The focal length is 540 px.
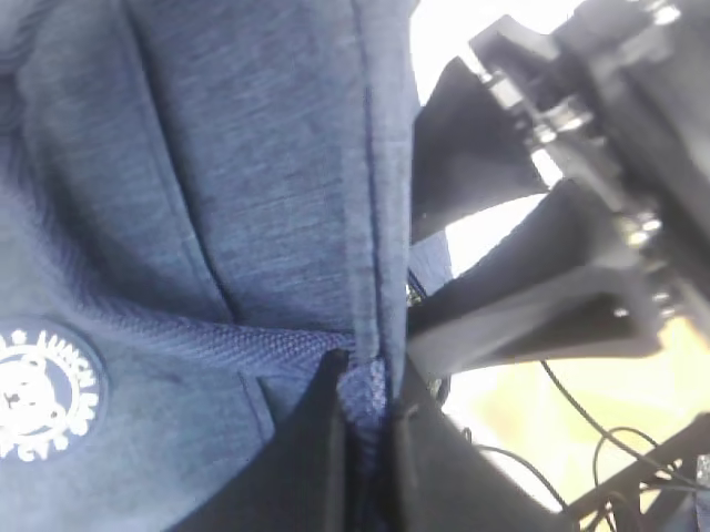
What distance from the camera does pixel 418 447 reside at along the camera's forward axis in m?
0.079

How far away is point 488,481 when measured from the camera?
7.2 cm

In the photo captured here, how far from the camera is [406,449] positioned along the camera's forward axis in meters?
0.079

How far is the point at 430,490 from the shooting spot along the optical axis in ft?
0.226

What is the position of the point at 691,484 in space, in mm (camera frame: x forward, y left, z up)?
(473, -290, -204)

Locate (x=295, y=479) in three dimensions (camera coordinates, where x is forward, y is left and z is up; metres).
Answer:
(0.072, 0.008, -0.030)

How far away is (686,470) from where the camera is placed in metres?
0.476

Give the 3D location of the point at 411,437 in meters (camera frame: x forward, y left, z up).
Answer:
(0.082, -0.008, -0.028)

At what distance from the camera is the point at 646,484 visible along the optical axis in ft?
1.625

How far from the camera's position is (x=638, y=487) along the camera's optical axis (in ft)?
1.637

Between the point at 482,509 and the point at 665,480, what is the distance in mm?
525

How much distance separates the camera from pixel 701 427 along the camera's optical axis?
1.545 feet

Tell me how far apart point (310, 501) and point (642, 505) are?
0.541 m

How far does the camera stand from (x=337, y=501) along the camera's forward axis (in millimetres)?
68
